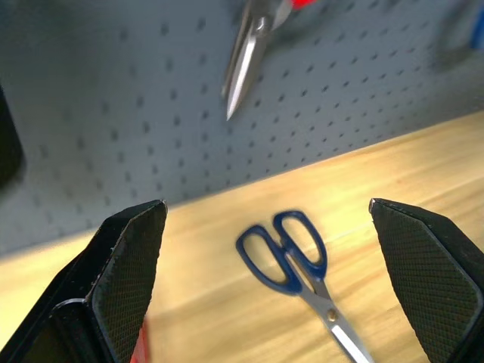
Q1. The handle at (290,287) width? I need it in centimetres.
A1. 3.7 centimetres

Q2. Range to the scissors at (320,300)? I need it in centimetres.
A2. 25.8 centimetres

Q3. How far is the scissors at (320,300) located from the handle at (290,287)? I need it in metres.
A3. 0.028 metres

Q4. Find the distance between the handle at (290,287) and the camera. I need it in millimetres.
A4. 264 millimetres

